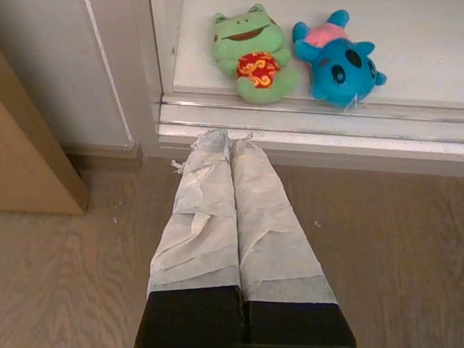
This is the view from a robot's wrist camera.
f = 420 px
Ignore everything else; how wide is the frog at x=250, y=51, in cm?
My estimate is 12.0 centimeters.
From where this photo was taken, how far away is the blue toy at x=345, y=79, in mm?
That's 681 millimeters.
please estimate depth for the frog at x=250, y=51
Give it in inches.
28.4 inches.
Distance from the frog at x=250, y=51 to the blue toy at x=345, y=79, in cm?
It comes to 16.3 centimeters.
